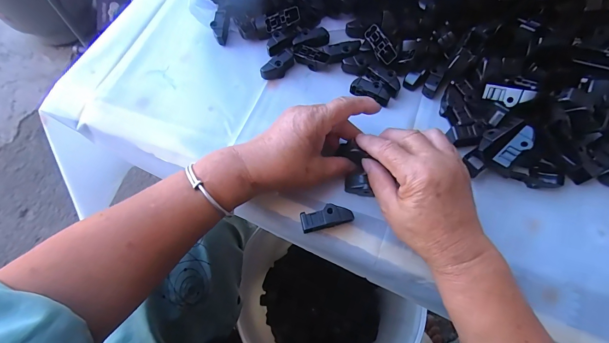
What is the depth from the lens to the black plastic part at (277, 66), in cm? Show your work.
Edges: (265, 79), (292, 53)
Actual size across the line of sight ≈ 4.6 cm
Size in the image = sqrt((292 - 265)^2 + (79 - 53)^2) = 37 px
Focal length ≈ 310 px
Depth = focal length * actual size / size in the image = 310 * 4.6 / 37 = 38.5 cm
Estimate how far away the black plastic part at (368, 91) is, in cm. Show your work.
Edges: (351, 82), (390, 98)
Actual size across the line of sight ≈ 4.8 cm
Size in the image = sqrt((390 - 351)^2 + (98 - 82)^2) = 42 px
Depth = focal length * actual size / size in the image = 310 * 4.8 / 42 = 35.4 cm
